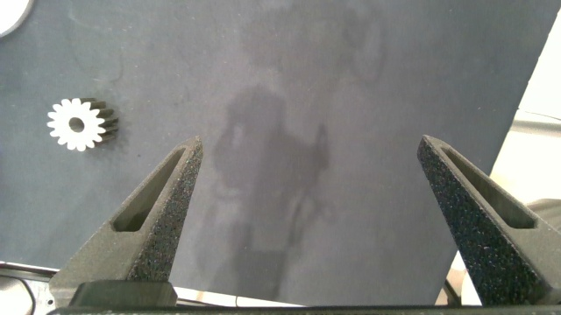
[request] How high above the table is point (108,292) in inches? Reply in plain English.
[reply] It's 10.5 inches up.
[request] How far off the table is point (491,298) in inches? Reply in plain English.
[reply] Its height is 10.2 inches.
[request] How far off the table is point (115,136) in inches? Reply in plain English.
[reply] It's 0.0 inches up.
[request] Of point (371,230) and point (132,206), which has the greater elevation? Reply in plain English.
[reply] Point (132,206) is higher.
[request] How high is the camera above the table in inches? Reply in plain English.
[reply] The camera is at 12.6 inches.
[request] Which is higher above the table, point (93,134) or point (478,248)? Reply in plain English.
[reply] It's point (478,248).
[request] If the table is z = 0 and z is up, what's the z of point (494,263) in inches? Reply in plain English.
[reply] It's 10.1 inches up.
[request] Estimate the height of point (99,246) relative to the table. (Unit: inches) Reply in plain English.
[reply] Its height is 9.9 inches.
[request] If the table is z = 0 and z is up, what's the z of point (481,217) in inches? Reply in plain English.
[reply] It's 9.8 inches up.
